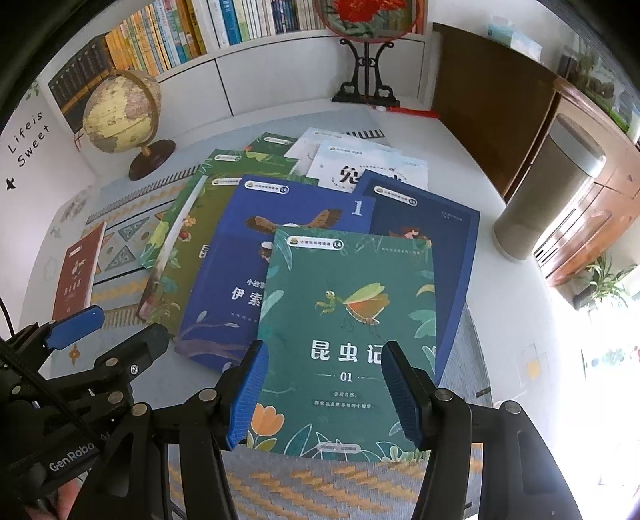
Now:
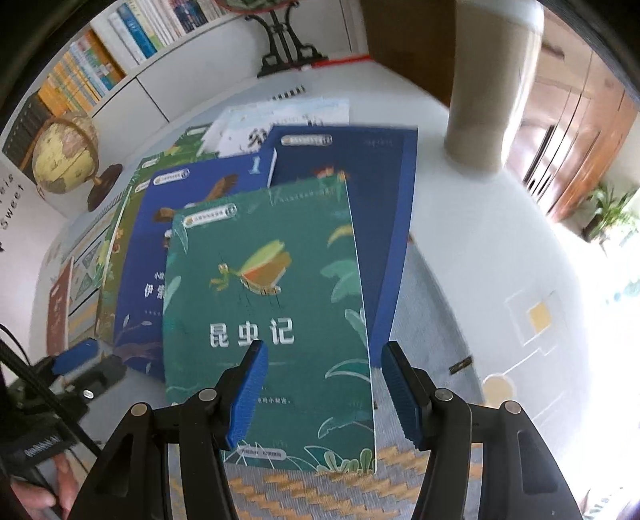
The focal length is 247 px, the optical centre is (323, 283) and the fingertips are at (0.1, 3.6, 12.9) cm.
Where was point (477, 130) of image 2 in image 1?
[522, 227]
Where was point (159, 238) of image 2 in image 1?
[254, 245]
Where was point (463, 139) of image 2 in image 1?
[509, 230]
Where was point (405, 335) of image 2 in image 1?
[454, 367]
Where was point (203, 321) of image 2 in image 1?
[305, 335]
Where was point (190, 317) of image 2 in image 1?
[290, 330]
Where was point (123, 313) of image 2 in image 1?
[198, 307]
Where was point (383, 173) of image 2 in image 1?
[453, 246]
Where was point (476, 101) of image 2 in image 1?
[528, 206]
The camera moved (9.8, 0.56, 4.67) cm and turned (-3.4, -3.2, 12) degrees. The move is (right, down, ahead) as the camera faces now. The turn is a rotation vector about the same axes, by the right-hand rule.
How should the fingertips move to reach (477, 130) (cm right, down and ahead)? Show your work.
Same point in image 1: (522, 227)
Lens distortion: too large to triangulate
Estimated depth: about 15.2 cm
Right of the camera: about 13.4 cm
Down from the camera: about -13.3 cm
From the fingertips = (right, down, depth) - fingertips = (13.4, -13.3, 15.2) - (0.1, 3.6, 12.9) = (13.3, -16.9, 2.3) cm
Would the fingertips close on that exact spot? no
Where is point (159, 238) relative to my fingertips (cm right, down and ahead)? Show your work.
Same point in image 1: (254, 245)
Lens distortion: too large to triangulate
Estimated depth: about 20.6 cm
Right of the camera: about -16.4 cm
Down from the camera: about -4.5 cm
From the fingertips = (right, down, depth) - fingertips = (-16.4, -4.5, 20.6) - (0.1, 3.6, 12.9) = (-16.5, -8.1, 7.7) cm
Would the fingertips close on that exact spot? no
